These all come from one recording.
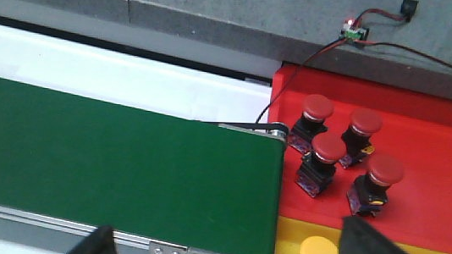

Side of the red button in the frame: right.
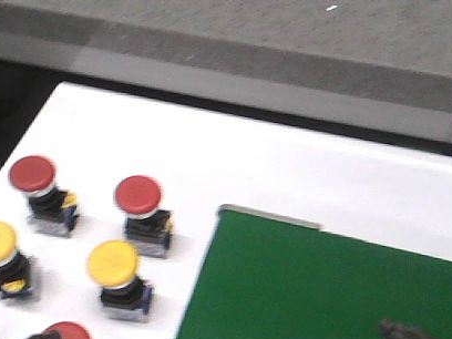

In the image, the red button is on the left.
